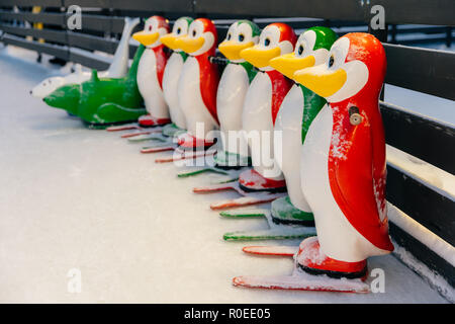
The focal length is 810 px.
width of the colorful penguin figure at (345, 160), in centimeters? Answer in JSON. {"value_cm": 33.4}
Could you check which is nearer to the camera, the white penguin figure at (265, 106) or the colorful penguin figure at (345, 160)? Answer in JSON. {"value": "colorful penguin figure"}
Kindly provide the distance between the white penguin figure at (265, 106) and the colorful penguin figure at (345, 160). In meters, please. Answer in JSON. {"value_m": 0.980}
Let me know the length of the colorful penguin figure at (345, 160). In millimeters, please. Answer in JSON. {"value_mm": 993}
